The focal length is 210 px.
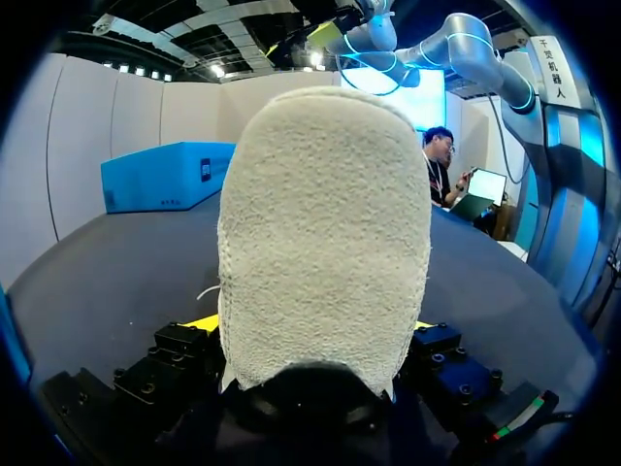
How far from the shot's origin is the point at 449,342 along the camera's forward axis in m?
0.060

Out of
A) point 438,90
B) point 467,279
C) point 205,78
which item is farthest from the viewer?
point 205,78

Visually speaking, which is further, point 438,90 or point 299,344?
point 438,90

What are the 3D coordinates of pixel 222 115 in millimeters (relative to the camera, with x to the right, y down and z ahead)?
(-1108, -1585, 2139)

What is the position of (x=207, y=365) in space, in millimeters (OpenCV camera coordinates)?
(-39, 50, 62)

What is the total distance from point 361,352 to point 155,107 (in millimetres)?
2771

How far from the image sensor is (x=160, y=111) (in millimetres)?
1574

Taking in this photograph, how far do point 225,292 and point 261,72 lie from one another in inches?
191.54

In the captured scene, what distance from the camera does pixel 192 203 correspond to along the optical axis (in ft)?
1.253

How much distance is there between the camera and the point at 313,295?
0.052 metres

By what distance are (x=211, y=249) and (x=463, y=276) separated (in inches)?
12.05

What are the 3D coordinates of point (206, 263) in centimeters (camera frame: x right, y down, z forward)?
(-10.8, 2.7, 19.7)

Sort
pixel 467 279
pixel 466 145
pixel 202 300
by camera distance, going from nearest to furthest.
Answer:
pixel 202 300, pixel 467 279, pixel 466 145

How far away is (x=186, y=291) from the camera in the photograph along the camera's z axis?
0.153 metres

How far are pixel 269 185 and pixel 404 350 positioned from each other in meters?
0.070

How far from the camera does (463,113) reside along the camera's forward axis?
1.605 meters

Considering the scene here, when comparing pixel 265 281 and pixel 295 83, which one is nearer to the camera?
pixel 265 281

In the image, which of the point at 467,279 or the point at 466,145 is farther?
the point at 466,145

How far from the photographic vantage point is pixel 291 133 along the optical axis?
0.047 m

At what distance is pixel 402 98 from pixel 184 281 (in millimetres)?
2039

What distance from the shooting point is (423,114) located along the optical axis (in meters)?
1.356

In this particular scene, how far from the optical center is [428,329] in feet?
0.239

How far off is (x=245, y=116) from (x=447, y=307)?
267.9cm
